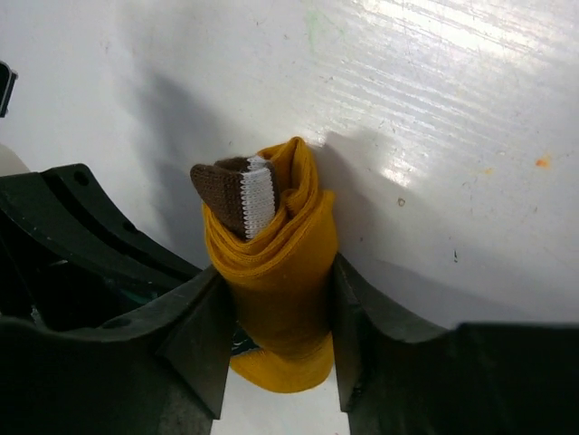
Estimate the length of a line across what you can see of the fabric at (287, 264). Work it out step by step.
True span ≈ 3.9 cm
Opposite edges: (219, 271), (331, 261)
Span in the image = √((331 - 219)² + (271 - 261)²) = 112 px
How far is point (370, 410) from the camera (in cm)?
6.3
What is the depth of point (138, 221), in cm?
24.6
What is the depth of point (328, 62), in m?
0.13
